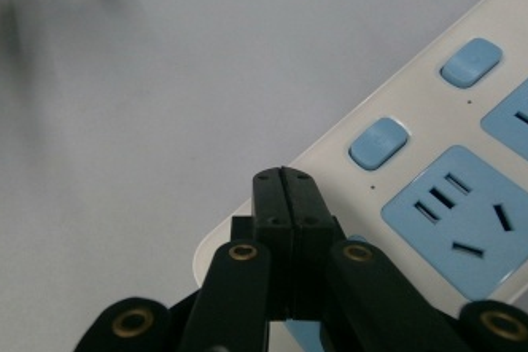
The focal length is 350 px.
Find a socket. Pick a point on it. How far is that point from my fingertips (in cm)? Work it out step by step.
Where the fingertips would meet: at (271, 190), depth: about 11.2 cm
Socket: at (469, 223), depth: about 9.7 cm
Ahead = object depth - fingertip depth = 9.7 - 11.2 = -1.5 cm
Right of the fingertips: about 5.5 cm
Down from the fingertips: about 0.9 cm
Distance = sqrt(ahead^2 + right^2 + down^2) = sqrt((-1.5)^2 + 5.5^2 + 0.9^2) = 5.8 cm
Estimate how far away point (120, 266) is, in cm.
15.3
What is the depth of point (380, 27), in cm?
16.4
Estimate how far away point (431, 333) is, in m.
0.049
